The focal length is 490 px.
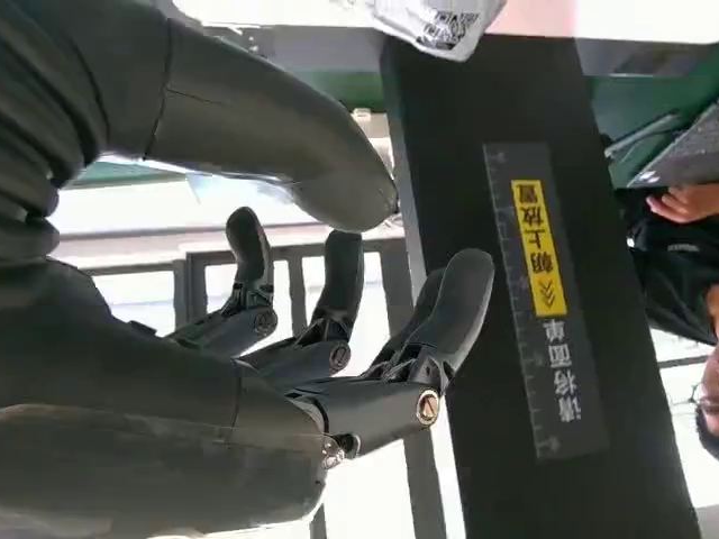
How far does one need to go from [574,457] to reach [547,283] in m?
0.11

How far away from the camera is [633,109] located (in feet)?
1.75

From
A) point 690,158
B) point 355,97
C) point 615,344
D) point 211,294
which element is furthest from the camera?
point 211,294

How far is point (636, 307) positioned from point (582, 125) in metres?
0.14

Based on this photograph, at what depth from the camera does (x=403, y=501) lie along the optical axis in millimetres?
2481

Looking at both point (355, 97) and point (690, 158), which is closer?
point (355, 97)

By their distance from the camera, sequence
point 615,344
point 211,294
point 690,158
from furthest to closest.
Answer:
point 211,294 > point 690,158 > point 615,344

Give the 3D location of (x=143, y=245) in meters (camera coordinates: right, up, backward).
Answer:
(-1.112, 0.125, -2.588)

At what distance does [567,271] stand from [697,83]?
1.144 ft

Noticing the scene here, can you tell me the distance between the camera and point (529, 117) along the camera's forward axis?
13.27 inches

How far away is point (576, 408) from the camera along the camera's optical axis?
286 mm

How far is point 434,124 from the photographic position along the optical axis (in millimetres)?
326

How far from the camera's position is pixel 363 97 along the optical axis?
464 mm

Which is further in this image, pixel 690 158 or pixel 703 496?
pixel 703 496

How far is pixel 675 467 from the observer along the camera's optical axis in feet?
0.94

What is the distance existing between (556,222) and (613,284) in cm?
5.6

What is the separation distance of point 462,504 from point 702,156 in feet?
2.22

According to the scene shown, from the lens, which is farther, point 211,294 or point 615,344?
point 211,294

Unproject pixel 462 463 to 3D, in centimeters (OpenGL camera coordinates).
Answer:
(5.8, -10.9, -27.0)

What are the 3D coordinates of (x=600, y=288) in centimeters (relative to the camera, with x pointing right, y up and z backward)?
(15.9, -1.2, -30.9)

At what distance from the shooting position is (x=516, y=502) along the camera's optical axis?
0.27 metres

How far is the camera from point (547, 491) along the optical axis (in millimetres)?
271

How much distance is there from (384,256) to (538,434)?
2473 mm
